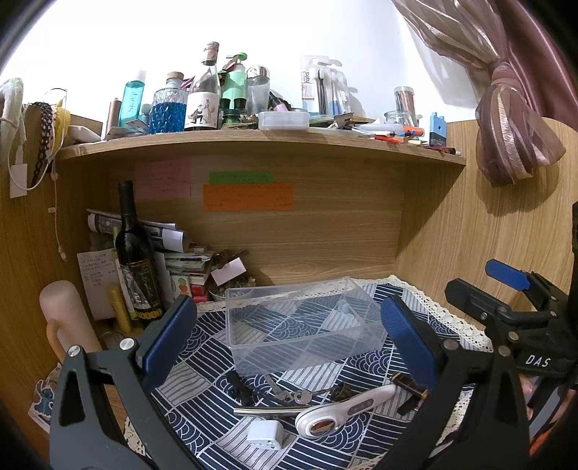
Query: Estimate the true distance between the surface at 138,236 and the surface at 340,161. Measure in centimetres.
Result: 45.5
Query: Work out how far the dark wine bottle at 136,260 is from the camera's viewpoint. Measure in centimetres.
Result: 29.3
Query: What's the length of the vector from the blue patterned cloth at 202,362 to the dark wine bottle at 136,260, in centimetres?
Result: 19.5
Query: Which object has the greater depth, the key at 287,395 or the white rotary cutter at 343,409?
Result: key
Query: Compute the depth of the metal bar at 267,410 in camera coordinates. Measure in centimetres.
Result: 20.9
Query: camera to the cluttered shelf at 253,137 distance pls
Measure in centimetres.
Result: 25.8
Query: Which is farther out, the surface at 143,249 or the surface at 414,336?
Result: surface at 143,249
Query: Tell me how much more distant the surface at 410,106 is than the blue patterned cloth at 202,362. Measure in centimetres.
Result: 12.8
